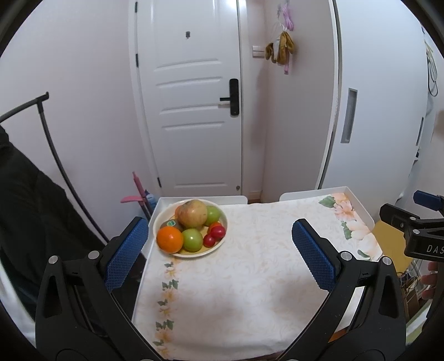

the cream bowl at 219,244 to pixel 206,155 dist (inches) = 42.1
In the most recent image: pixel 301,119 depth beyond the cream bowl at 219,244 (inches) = 11.8
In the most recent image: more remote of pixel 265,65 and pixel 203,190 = pixel 203,190
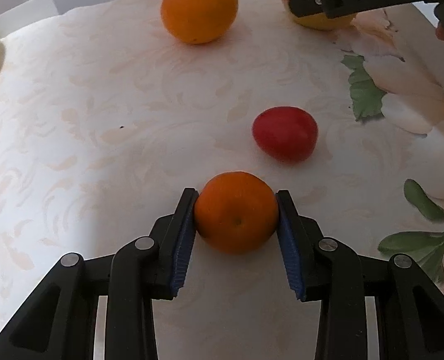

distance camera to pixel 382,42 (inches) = 6.8
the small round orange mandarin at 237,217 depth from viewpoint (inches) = 3.7
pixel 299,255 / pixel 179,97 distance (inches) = 4.9
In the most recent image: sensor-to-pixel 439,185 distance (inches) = 4.9
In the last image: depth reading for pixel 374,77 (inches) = 6.2
